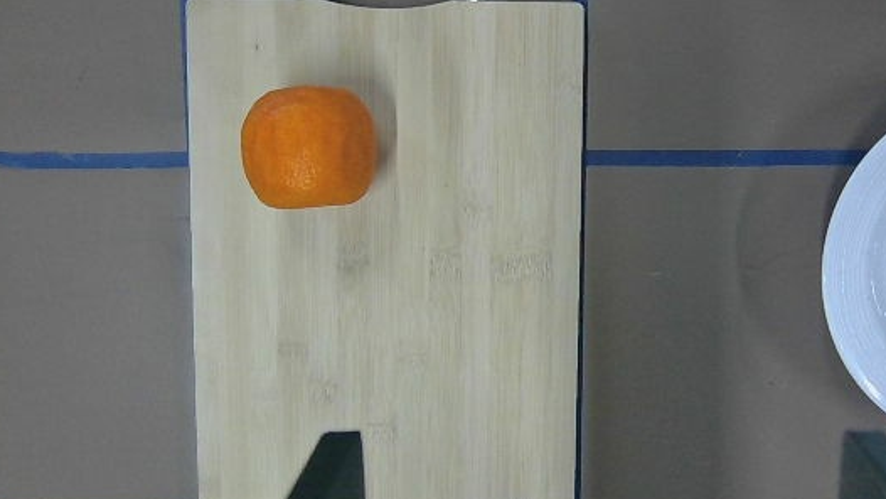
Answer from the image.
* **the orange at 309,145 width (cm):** 7.1
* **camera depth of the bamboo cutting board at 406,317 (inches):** 19.4
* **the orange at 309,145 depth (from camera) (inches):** 16.1
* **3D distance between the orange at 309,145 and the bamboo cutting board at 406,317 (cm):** 13.9
